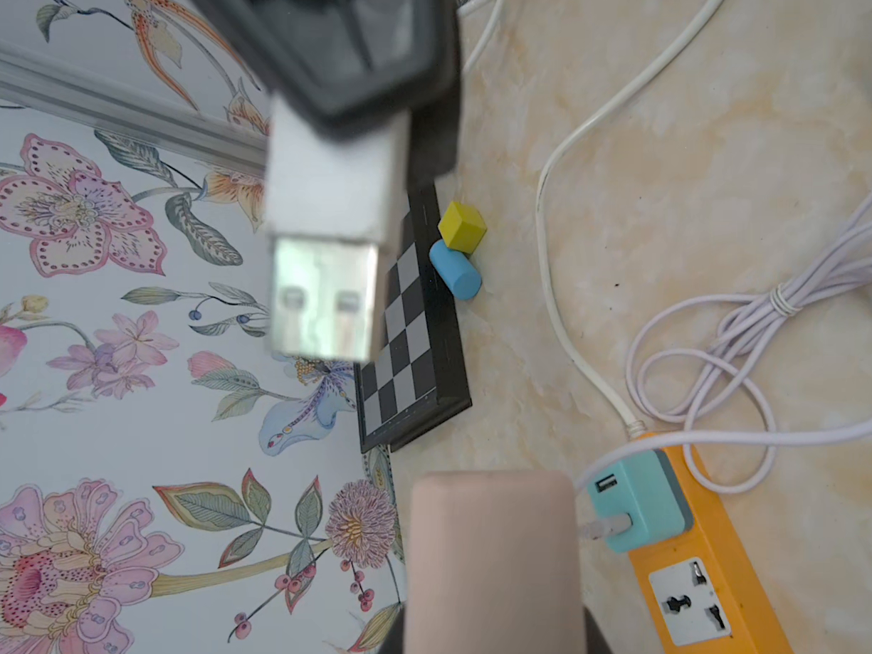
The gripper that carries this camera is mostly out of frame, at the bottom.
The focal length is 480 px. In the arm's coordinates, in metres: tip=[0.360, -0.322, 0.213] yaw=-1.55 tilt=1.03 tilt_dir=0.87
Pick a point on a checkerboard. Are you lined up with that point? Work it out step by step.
Checkerboard: at (411, 345)
Going straight down, the gripper lands at: (841, 518)
Offset right in the image ≈ -0.329 m
Offset up in the image ≈ 0.115 m
Image right, in the arm's axes = (cos(yaw), sin(yaw)) = (cos(-1.55), sin(-1.55)) = (0.021, -1.000)
Image up, in the arm's axes = (-sin(yaw), cos(yaw)) = (1.000, 0.021)
Move = offset right * image right + offset up * image up = -0.329 * (0.021, -1.000) + 0.115 * (1.000, 0.021) = (0.108, 0.331) m
Target = tip + move = (0.360, -0.322) + (0.108, 0.331) = (0.468, 0.009) m
Distance to move = sqrt(0.108^2 + 0.331^2) = 0.348 m
Lined up (within 0.02 m)? 0.348 >= 0.02, so no
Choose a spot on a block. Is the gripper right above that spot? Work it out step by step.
Block: at (463, 228)
Going straight down, the gripper lands at: (841, 518)
Offset right in the image ≈ -0.264 m
Offset up in the image ≈ 0.208 m
Image right, in the arm's axes = (cos(yaw), sin(yaw)) = (cos(-1.55), sin(-1.55)) = (0.021, -1.000)
Image up, in the arm's axes = (-sin(yaw), cos(yaw)) = (1.000, 0.021)
Move = offset right * image right + offset up * image up = -0.264 * (0.021, -1.000) + 0.208 * (1.000, 0.021) = (0.202, 0.268) m
Target = tip + move = (0.360, -0.322) + (0.202, 0.268) = (0.562, -0.054) m
Distance to move = sqrt(0.202^2 + 0.268^2) = 0.336 m
Lined up (within 0.02 m)? 0.336 >= 0.02, so no
